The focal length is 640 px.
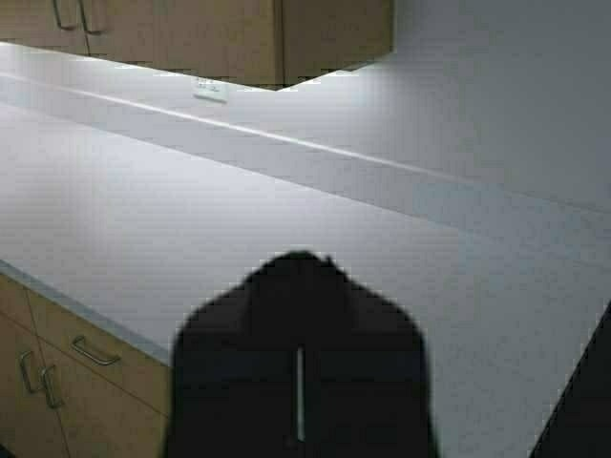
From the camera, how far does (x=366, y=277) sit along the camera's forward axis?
995 millimetres
